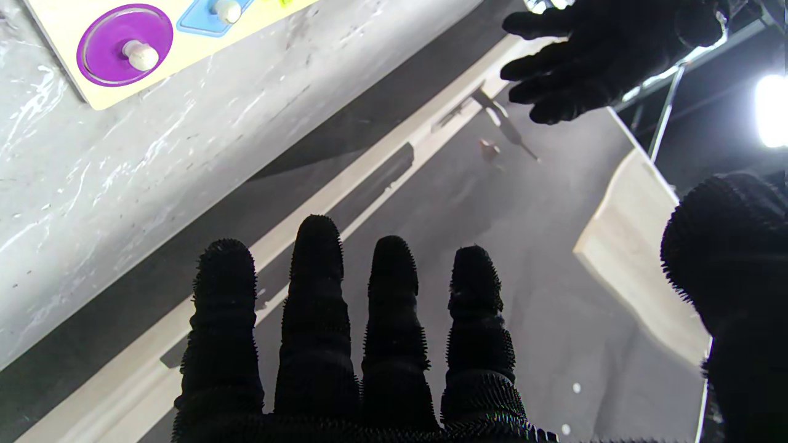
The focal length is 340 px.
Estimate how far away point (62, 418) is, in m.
0.363
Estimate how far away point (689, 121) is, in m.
2.377
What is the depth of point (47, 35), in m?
0.133
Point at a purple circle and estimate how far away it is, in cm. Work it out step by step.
Position in the image: (125, 45)
Opposite edges: (79, 68), (170, 22)
Span in the image = sqrt((170 - 79)**2 + (68 - 22)**2) = 102 px
True span ~ 4.8 cm
Distance from the camera = focal length * true span / span in the image = 340 * 4.8 / 102 = 16.0 cm
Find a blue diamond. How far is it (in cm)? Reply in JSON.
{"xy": [209, 18], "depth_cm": 19.2}
